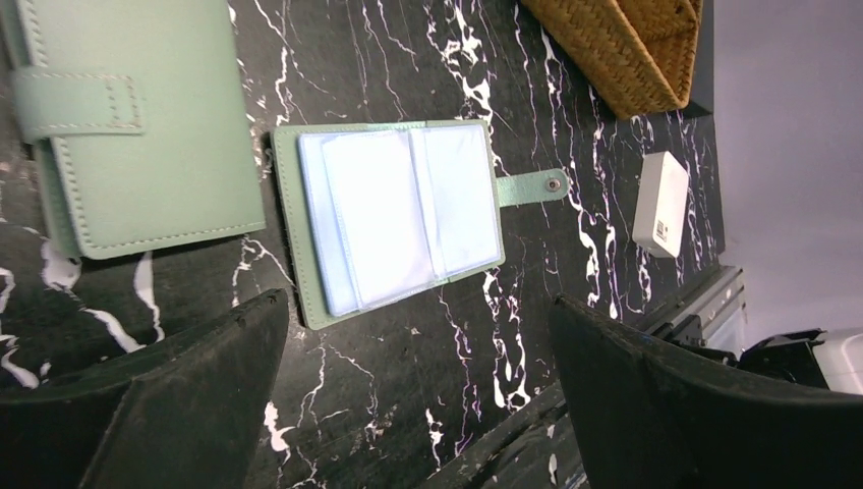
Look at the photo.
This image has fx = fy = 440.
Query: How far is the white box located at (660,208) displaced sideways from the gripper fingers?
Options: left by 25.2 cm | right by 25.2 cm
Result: right by 25.2 cm
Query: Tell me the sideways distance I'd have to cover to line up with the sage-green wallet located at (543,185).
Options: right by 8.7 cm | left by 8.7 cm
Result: right by 8.7 cm
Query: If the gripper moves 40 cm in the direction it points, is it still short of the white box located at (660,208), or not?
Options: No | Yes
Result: No
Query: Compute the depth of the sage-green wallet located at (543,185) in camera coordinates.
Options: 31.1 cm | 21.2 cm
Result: 31.1 cm
